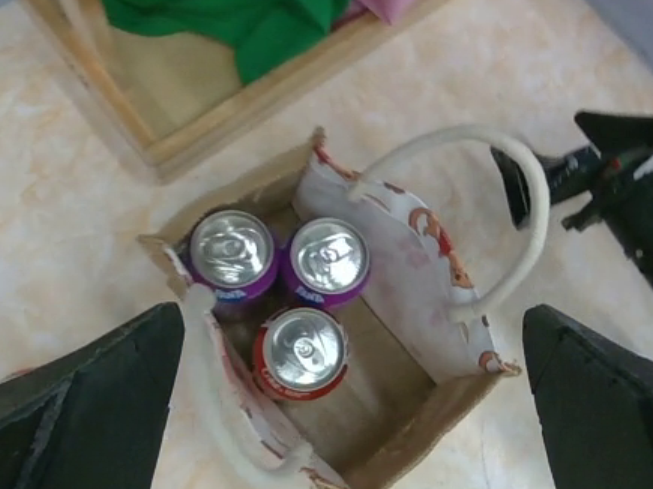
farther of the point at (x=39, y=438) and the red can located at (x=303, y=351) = red can located at (x=303, y=351)
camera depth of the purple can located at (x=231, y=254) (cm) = 39.4
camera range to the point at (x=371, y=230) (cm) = 43.4
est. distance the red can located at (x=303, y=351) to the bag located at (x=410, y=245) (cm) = 10.6
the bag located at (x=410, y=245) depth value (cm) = 41.4
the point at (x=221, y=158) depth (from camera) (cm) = 53.7
